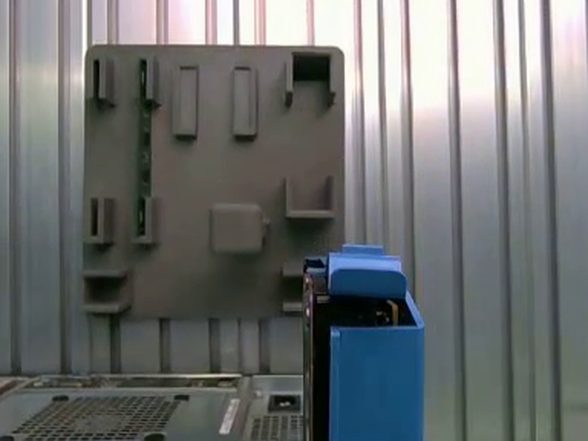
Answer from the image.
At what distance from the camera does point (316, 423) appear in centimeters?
Roughly 12.9 centimetres
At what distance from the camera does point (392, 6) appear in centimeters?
Roughly 49.5 centimetres
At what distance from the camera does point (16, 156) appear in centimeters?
Roughly 49.0 centimetres
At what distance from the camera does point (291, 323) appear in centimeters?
Roughly 48.9 centimetres
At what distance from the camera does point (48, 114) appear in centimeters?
Roughly 49.1 centimetres
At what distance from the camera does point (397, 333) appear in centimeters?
Roughly 12.2 centimetres
